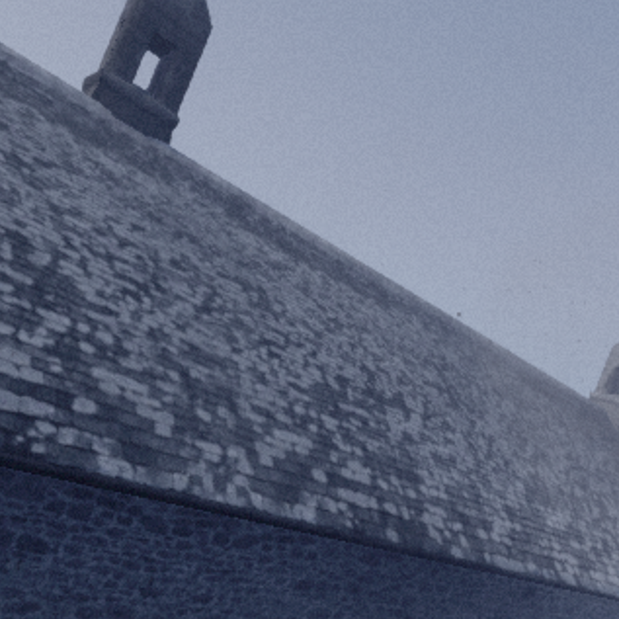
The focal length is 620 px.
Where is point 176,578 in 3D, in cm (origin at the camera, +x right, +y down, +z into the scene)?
(-207, 427, 950)

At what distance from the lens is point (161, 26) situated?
15258mm

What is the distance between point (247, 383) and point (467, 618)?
7.55 m

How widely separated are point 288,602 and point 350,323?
299 inches

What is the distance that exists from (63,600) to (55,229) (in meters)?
6.13

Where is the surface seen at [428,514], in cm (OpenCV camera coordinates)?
(262, 451, 1298)

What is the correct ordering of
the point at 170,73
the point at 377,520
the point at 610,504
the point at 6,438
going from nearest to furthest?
the point at 6,438 < the point at 377,520 < the point at 170,73 < the point at 610,504

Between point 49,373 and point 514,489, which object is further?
point 514,489

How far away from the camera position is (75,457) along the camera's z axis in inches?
336

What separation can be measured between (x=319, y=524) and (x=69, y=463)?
4.40 m

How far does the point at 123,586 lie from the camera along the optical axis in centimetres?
908

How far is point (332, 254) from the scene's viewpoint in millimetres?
17968

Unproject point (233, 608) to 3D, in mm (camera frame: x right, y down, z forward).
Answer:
(-1274, 5077, 10084)

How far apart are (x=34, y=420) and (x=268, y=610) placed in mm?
5157

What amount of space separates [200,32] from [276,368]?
8234 mm

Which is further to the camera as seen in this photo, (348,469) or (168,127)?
(168,127)

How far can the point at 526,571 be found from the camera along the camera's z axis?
14088mm

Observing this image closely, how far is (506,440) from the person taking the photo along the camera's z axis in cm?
1782

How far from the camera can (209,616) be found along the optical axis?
9864mm

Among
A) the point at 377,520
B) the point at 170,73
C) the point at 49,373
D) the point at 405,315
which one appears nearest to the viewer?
the point at 49,373

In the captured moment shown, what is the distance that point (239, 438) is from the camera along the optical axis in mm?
10821

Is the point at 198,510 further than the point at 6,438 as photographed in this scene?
Yes

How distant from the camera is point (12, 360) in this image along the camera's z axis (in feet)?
29.4
